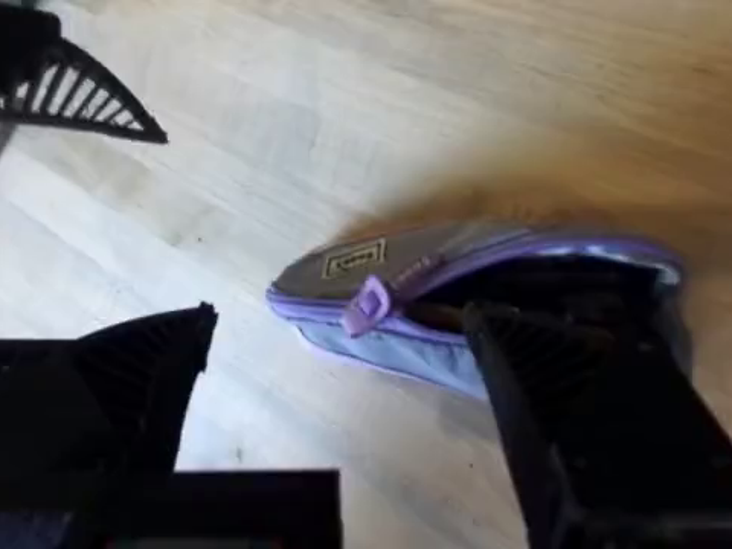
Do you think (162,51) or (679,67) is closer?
(679,67)

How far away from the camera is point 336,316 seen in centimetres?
27.4

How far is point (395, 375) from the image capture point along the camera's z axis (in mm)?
369

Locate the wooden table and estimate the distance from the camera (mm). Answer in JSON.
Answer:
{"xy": [479, 105], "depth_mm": 345}

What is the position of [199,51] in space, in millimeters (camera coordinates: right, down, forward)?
(-128, -171, 419)

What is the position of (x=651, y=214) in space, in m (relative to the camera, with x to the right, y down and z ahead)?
(0.155, -0.033, 0.314)

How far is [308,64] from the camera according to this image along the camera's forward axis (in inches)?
15.17

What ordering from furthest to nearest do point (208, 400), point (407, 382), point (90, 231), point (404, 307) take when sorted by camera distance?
1. point (90, 231)
2. point (208, 400)
3. point (407, 382)
4. point (404, 307)

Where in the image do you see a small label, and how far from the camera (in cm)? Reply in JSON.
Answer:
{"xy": [357, 261], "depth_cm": 31.1}

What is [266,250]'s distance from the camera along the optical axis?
1.322ft

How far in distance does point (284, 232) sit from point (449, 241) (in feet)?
0.52

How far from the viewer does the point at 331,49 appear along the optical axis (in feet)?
1.24

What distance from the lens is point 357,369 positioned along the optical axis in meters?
0.38

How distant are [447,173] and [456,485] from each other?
0.20 meters

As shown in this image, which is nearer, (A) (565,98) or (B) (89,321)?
(A) (565,98)

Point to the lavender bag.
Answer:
[450, 311]

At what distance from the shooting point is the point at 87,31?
0.46 m

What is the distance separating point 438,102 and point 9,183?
40.8cm

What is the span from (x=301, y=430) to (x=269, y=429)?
1.04 inches

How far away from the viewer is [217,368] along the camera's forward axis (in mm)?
421
